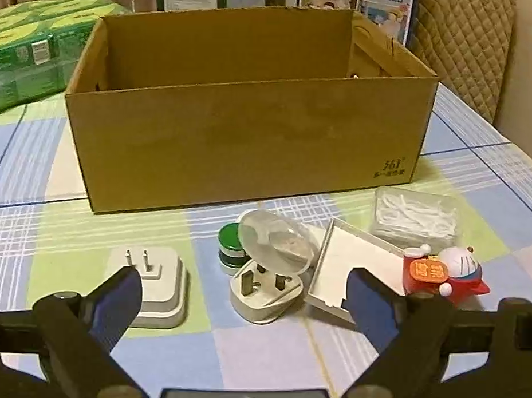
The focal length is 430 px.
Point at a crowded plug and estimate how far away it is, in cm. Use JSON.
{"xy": [266, 293], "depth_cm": 30.4}
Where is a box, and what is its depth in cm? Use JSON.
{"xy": [251, 127], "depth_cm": 36.1}
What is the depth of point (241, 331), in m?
0.30
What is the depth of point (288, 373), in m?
0.27
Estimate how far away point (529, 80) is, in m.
0.92
